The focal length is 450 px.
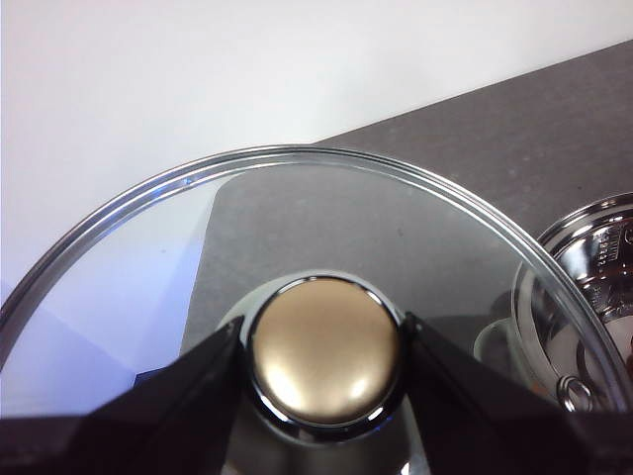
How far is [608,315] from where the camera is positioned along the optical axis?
0.46 metres

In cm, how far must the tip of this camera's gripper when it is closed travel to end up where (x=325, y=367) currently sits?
2.7

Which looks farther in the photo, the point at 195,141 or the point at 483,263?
the point at 195,141

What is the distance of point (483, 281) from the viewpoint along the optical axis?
0.52 metres

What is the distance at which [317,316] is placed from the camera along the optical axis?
0.11 meters

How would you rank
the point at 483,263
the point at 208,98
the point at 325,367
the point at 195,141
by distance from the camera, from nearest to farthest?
1. the point at 325,367
2. the point at 483,263
3. the point at 208,98
4. the point at 195,141

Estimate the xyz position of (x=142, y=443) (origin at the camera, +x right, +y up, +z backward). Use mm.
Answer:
(-28, -32, -69)

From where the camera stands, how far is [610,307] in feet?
1.48

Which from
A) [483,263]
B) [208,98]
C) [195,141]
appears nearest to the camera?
[483,263]

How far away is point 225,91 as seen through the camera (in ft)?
2.52

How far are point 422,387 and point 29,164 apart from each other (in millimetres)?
959

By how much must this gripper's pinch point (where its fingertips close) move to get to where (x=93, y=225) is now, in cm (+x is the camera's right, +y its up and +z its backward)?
(-9.8, 3.2, -5.9)

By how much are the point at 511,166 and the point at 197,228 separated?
567 mm

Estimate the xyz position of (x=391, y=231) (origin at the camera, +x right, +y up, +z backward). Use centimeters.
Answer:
(9.5, 1.0, -63.7)

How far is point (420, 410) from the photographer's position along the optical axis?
4.28 inches

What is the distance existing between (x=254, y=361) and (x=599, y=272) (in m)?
0.42

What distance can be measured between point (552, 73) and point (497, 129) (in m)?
0.16

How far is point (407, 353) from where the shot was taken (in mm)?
115

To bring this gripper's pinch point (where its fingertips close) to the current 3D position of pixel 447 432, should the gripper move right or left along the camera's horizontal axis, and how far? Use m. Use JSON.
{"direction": "right", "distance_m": 0.026}

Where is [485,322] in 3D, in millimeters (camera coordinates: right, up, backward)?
(169, -88, -472)

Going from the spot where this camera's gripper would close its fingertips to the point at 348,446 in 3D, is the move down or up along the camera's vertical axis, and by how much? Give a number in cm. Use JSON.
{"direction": "down", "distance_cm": 2.8}

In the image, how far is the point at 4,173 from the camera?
859mm

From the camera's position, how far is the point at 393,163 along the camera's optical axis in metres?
0.21

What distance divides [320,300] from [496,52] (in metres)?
0.75

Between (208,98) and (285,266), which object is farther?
(208,98)

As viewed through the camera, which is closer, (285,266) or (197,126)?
(285,266)

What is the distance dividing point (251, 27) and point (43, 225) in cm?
62.8
